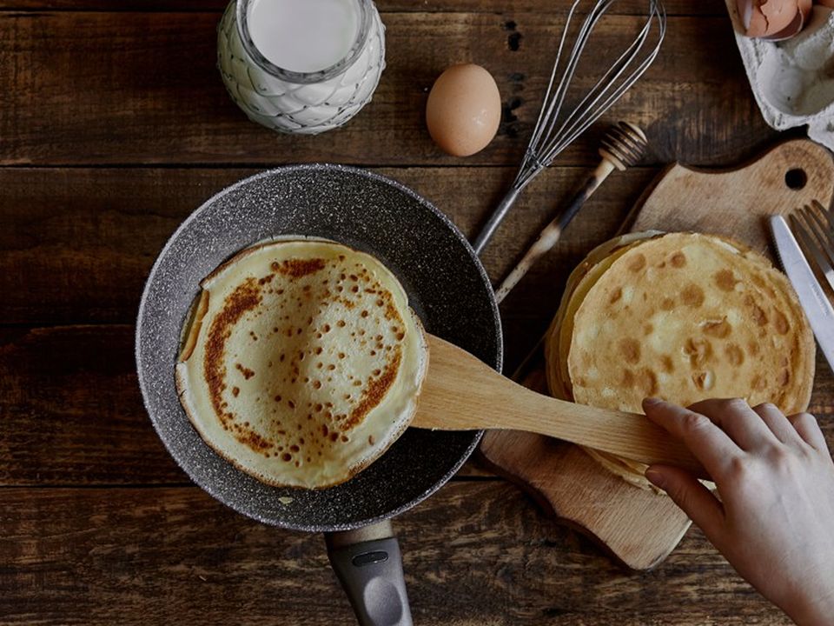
The real-world width of the frying pan at <429, 296> is close to 21 cm.
The real-world distance between the golden brown pancake at <678, 329> and the frying pan at <429, 296> is approximately 15 cm.
The breadth of the golden brown pancake at <678, 329> is about 16 cm.
